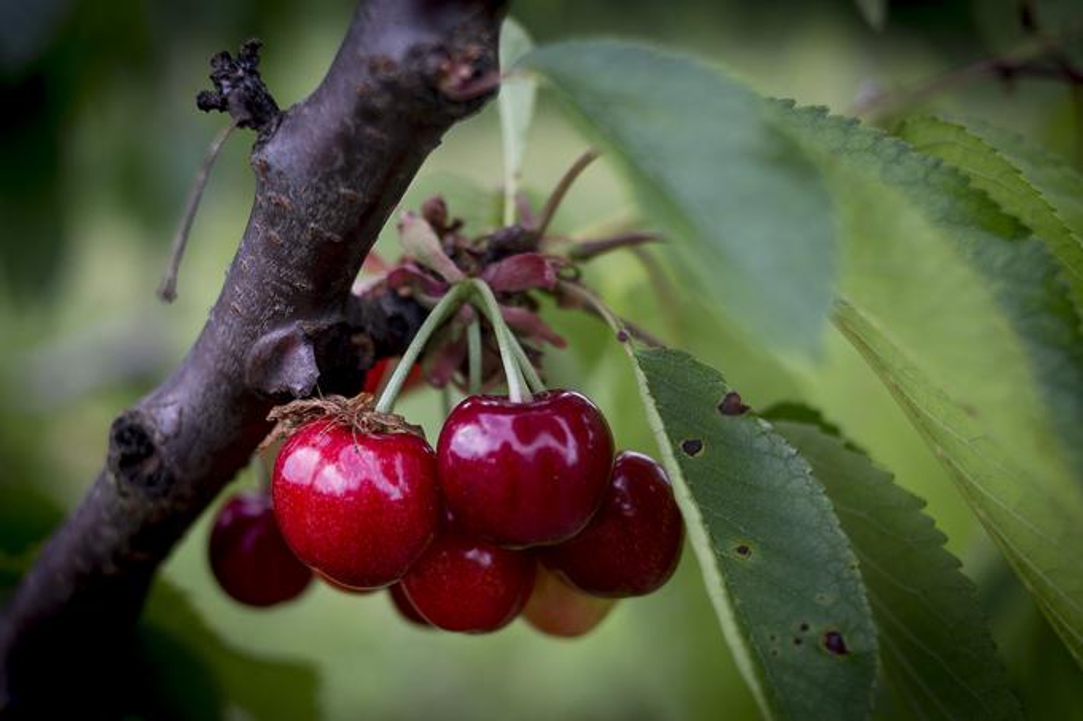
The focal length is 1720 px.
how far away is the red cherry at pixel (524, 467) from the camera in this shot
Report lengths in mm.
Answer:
Looks like 244 mm.
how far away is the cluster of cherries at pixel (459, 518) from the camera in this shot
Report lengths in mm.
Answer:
Looks like 249 mm.
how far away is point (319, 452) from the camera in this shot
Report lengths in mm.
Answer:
Looks like 249 mm.
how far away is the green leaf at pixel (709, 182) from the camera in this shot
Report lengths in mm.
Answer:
Looks like 202 mm.
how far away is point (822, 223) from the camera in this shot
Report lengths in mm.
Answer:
Looks like 198 mm.
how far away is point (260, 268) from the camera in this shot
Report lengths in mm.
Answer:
Looks like 251 mm.
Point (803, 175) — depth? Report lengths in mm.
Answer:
202 mm.
